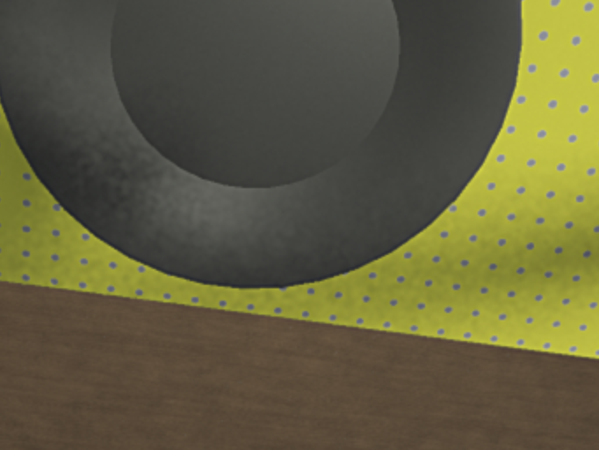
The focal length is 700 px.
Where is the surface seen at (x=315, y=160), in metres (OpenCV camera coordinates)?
(0.008, -0.034, 0.375)

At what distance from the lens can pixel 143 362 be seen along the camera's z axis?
1480 mm

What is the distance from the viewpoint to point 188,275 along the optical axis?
15.11 inches

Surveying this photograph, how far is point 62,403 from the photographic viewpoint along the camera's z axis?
5.003 feet

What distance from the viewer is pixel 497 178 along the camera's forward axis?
0.391m

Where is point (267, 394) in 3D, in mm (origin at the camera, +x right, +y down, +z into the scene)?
(-71, 365, 1541)

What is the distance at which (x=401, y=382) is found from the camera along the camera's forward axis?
1.541 meters

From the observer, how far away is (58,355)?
4.790ft

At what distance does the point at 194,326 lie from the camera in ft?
4.723

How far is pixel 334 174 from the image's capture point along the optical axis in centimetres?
37.8

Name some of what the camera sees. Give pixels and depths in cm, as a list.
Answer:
- plate (255,27): 33.7 cm
